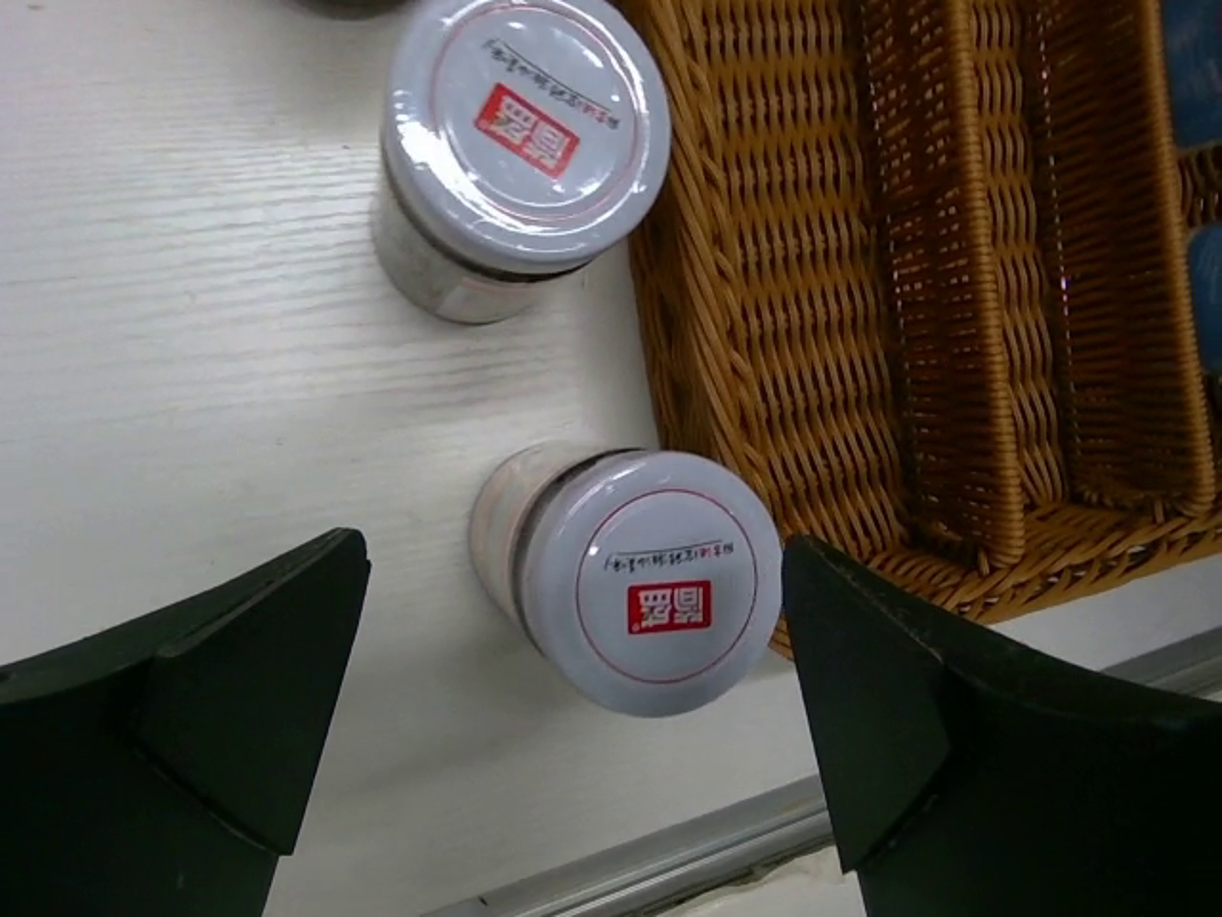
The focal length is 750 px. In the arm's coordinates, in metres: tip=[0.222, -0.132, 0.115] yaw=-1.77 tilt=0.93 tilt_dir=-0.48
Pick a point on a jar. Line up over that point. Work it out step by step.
Jar: at (527, 119)
Going straight down, the gripper lands at: (544, 540)
Offset right in the image: about -0.007 m
Offset up in the image: about 0.088 m
Image right, in the arm's axes = (cos(yaw), sin(yaw)) = (cos(-1.77), sin(-1.77)) = (-0.198, -0.980)
Image up, in the arm's axes = (-sin(yaw), cos(yaw)) = (0.980, -0.198)
Move = offset right * image right + offset up * image up = -0.007 * (-0.198, -0.980) + 0.088 * (0.980, -0.198) = (0.088, -0.011) m
Goal = tip + move = (0.222, -0.132) + (0.088, -0.011) = (0.310, -0.143) m
Distance to move = sqrt(0.088^2 + (-0.011)^2) = 0.089 m
Lined up before the move (within 0.02 m)? 0.089 >= 0.02, so no
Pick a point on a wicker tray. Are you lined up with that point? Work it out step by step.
Wicker tray: at (919, 319)
Going straight down, the gripper lands at: (544, 540)
Offset right in the image: about 0.157 m
Offset up in the image: about 0.070 m
Image right, in the arm's axes = (cos(yaw), sin(yaw)) = (cos(-1.77), sin(-1.77)) = (-0.198, -0.980)
Image up, in the arm's axes = (-sin(yaw), cos(yaw)) = (0.980, -0.198)
Move = offset right * image right + offset up * image up = 0.157 * (-0.198, -0.980) + 0.070 * (0.980, -0.198) = (0.038, -0.168) m
Goal = tip + move = (0.222, -0.132) + (0.038, -0.168) = (0.260, -0.300) m
Distance to move = sqrt(0.038^2 + (-0.168)^2) = 0.172 m
Lined up (within 0.02 m)? 0.172 >= 0.02, so no
